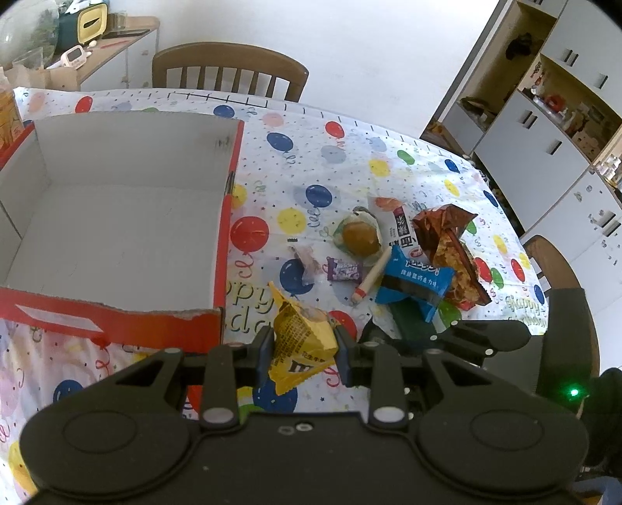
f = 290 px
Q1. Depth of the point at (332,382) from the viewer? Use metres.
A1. 0.255 metres

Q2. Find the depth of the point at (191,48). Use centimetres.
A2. 57.1 centimetres

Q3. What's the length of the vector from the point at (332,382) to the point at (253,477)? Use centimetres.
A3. 22.7 centimetres

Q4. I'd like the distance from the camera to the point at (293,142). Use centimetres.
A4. 44.4 centimetres

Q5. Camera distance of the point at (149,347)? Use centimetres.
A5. 21.7 centimetres

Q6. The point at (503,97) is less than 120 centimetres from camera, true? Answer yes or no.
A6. no

